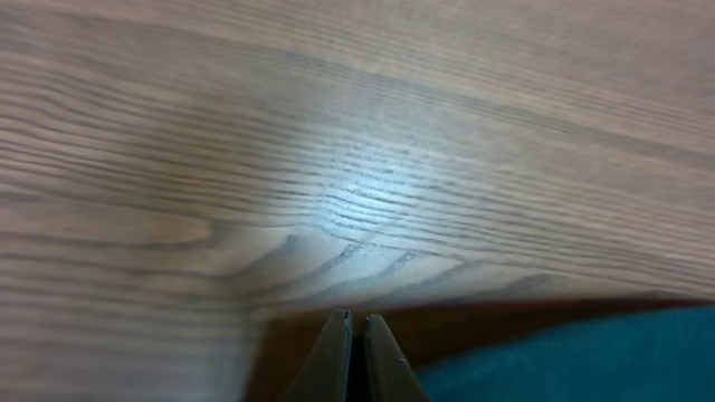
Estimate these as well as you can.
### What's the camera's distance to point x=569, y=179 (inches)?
8.3 in

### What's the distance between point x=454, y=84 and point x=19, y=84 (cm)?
20.1 cm

